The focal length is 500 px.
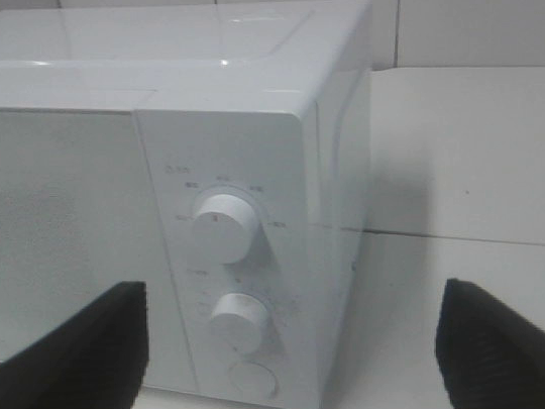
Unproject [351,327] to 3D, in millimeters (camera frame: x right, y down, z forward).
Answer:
(73, 113, 464)

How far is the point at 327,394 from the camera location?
16.03 inches

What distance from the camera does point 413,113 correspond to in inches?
33.71

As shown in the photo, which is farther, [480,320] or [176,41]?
[176,41]

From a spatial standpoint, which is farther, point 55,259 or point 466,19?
point 466,19

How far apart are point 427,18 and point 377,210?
1.771ft

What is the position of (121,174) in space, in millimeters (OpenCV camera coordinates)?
(-88, -18, 300)

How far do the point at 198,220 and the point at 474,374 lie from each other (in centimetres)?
19.5

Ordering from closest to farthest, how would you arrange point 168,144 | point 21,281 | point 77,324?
point 77,324
point 168,144
point 21,281

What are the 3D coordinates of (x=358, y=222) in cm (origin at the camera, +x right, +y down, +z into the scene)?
(9.1, 1.9, 52.8)

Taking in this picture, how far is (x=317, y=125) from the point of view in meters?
0.293

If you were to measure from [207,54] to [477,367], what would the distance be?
12.05 inches

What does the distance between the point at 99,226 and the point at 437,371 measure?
28.8 centimetres

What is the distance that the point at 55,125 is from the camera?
0.294 m

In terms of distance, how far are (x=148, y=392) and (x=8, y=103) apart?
0.253 meters

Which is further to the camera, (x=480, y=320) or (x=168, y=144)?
(x=168, y=144)

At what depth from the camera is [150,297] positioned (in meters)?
0.352

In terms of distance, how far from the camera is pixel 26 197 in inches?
13.01

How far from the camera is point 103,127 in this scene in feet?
0.940

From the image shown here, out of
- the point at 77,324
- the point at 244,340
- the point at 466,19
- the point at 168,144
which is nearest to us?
the point at 77,324

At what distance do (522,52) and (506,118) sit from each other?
248 mm

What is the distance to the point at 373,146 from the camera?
0.763 m

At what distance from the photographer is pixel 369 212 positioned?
0.611m
